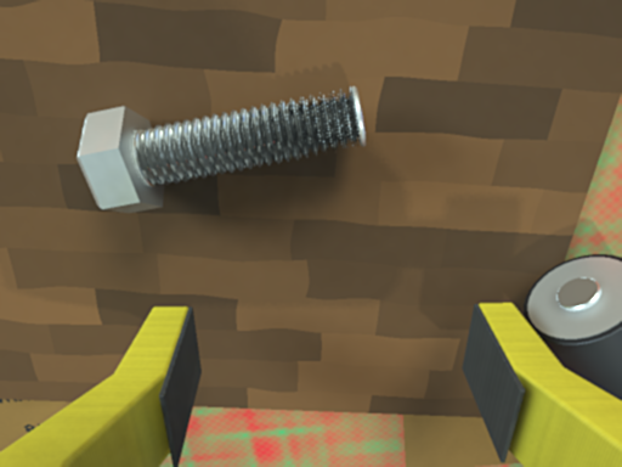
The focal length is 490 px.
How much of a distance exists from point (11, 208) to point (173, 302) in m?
0.043

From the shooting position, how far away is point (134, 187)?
9.1cm

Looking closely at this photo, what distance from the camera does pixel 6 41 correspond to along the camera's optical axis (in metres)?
0.097

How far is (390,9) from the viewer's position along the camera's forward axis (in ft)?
0.309

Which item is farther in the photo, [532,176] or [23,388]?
[23,388]

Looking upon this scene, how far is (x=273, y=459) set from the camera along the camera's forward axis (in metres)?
0.156

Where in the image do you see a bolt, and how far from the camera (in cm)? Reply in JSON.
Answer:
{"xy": [204, 146], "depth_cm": 9.2}

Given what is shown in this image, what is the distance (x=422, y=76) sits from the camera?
10.0 cm

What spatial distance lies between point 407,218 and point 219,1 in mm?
61

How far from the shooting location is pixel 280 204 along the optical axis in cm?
11.3

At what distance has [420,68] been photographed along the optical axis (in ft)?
0.325

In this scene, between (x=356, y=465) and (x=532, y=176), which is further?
(x=356, y=465)

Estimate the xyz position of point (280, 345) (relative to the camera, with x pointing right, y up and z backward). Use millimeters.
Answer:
(-8, -31, -133)

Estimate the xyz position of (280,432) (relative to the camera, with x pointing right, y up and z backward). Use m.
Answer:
(-0.010, -0.061, -0.151)

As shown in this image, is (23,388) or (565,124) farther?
(23,388)

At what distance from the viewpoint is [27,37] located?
9.7 cm

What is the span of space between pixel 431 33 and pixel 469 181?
33 millimetres
